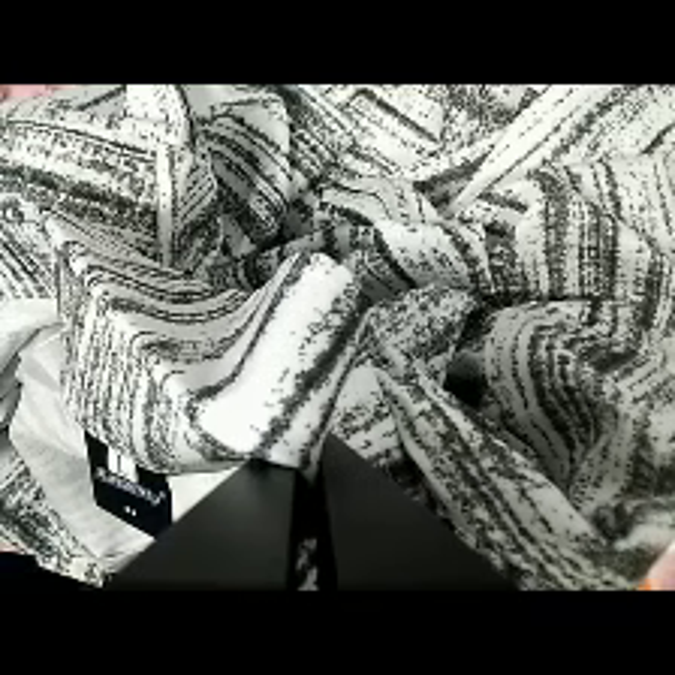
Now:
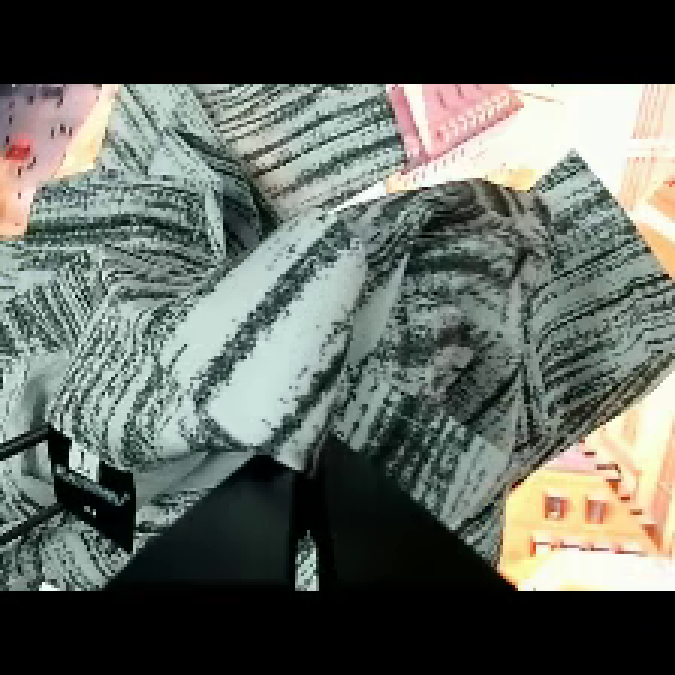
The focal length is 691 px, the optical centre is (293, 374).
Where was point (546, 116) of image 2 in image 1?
out of view
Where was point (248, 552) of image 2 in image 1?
on the gripper
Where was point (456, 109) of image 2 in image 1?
out of view
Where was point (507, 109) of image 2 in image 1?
out of view
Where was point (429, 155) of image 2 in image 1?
out of view
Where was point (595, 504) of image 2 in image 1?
out of view
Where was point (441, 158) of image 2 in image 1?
out of view
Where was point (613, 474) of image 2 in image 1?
out of view
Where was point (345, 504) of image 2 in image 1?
on the gripper
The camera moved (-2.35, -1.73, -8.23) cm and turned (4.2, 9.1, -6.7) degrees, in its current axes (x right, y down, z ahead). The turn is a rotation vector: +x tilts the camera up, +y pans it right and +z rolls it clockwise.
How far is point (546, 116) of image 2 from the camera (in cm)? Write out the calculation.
Same point in image 1: out of view, so can't triangulate
Estimated depth: about 42.2 cm
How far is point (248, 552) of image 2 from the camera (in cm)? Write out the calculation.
Same point in image 1: it moves with the camera, so can't triangulate
Estimated depth: about 10.2 cm
